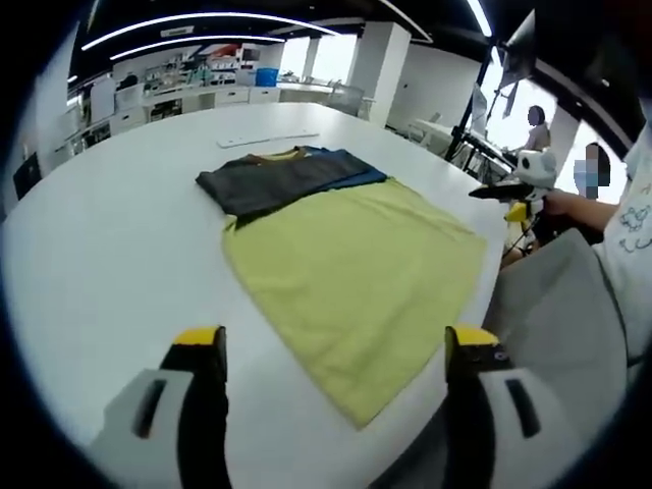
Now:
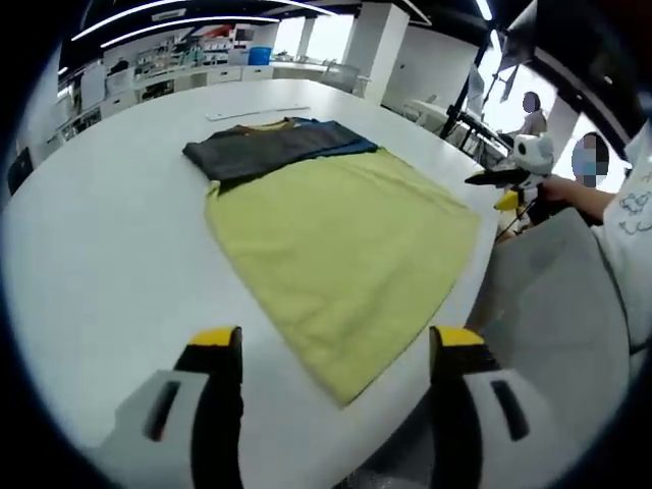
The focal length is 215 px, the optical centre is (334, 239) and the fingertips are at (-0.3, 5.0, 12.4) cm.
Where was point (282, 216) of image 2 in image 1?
[298, 253]
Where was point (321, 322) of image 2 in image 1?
[337, 354]
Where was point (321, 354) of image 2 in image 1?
[339, 383]
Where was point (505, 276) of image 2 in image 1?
[512, 295]
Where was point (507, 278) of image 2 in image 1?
[514, 296]
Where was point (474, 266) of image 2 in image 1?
[480, 293]
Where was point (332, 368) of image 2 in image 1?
[349, 395]
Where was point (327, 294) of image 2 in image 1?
[342, 328]
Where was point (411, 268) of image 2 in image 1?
[419, 299]
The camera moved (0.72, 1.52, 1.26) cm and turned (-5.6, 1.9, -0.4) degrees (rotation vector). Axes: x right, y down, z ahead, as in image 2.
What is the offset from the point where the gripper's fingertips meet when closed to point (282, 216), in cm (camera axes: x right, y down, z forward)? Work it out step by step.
In image 1: (298, 253)
Lens distortion: small
Without the rotation = (298, 253) rotated by (5.6, -1.9, 0.4) degrees = (291, 232)
Disparity in y = 232 - 216 = 16 px
Pixels from centre = 232 - 239 = -7 px
Depth = (focal length · move down - pixels from centre · move ahead) / disparity = (215 · 1.52 - (-7) · 1.26) / 16 = (326.8 - (-8.82)) / 16 = 335.62 / 16 = 21.0 cm
Right of the camera = (x - centre x) · depth / focal length = (282 - 334) · 21.0 / 215 = -5.1 cm
Down from the camera = (y - centre y) · depth / focal length = (216 - 239) · 21.0 / 215 = -2.2 cm
From the fingertips = (right, down, depth) - fingertips = (-5.1, -2.2, 21.0) - (-0.3, 5.0, 12.4) = (-4.8, -7.2, 8.6) cm
Between the fingers? no
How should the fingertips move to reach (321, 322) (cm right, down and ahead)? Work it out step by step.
In image 1: (337, 354)
Lens distortion: small
Without the rotation = (337, 354) rotated by (5.6, -1.9, 0.4) degrees = (329, 328)
Disparity in x = 329 - 321 = 8 px, too small to triangulate
Depth ≈ 15.2 cm
Right of the camera ≈ -1.0 cm
Down from the camera ≈ 6.2 cm
From the fingertips = (right, down, depth) - fingertips = (-1.0, 6.2, 15.2) - (-0.3, 5.0, 12.4) = (-0.7, 1.2, 2.8) cm
Between the fingers? no
